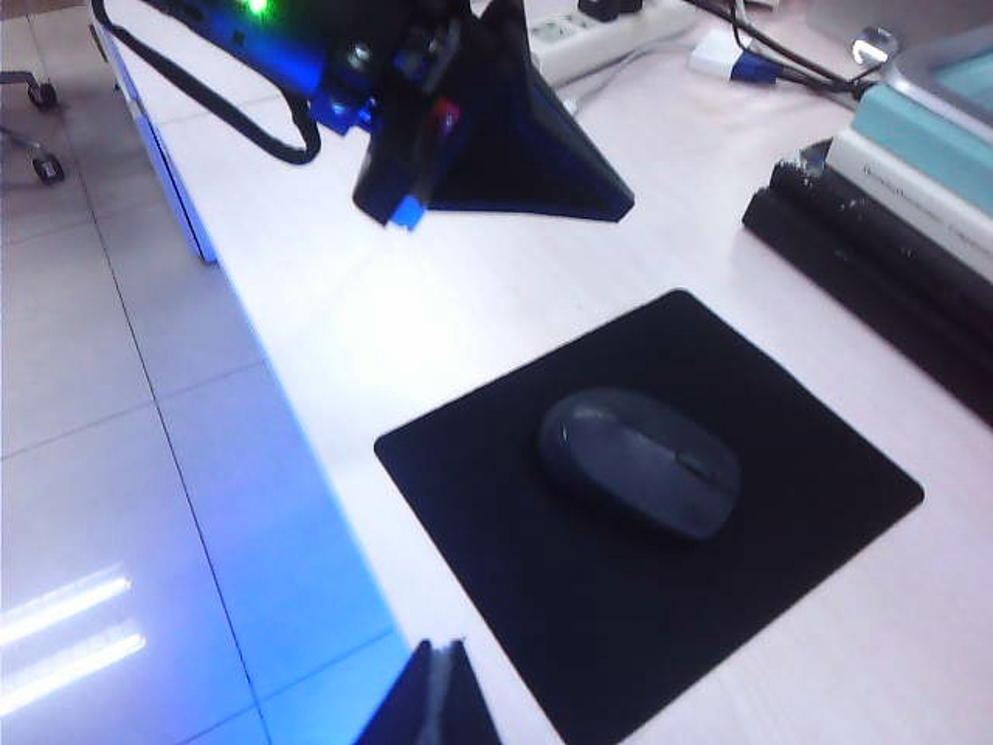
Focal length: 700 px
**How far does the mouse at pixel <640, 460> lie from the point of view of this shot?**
32.6 centimetres.

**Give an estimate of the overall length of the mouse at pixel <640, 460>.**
9.6 centimetres.

